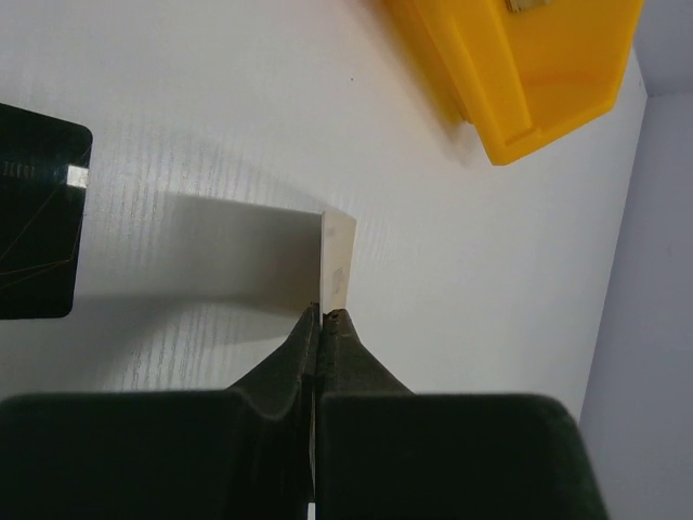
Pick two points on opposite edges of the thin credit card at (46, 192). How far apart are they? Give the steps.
Real size ≈ 5.3 cm
Edges: (46, 116), (46, 316)
Apparent size = 316 - 116 = 200 px
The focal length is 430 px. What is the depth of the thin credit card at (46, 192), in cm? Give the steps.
Distance from the camera = focal length × real size / apparent size = 430 × 5.3 / 200 = 11.4 cm
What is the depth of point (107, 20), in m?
0.115
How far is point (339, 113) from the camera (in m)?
0.185
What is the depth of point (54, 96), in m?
0.109
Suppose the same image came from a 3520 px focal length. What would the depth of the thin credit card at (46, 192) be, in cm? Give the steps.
Distance from the camera = focal length × real size / apparent size = 3520 × 5.3 / 200 = 93.3 cm
